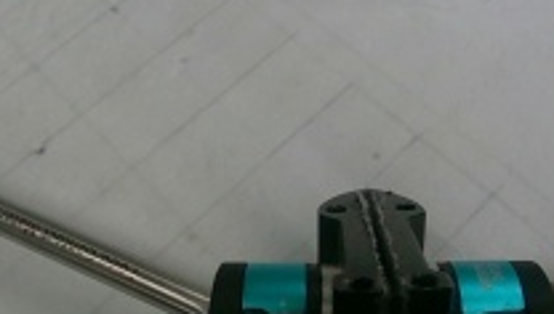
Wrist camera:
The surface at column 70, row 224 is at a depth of 12.2 centimetres.
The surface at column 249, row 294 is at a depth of 7.9 centimetres.
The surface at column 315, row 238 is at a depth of 11.4 centimetres.
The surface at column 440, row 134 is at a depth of 12.2 centimetres.
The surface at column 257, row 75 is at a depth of 13.4 centimetres.
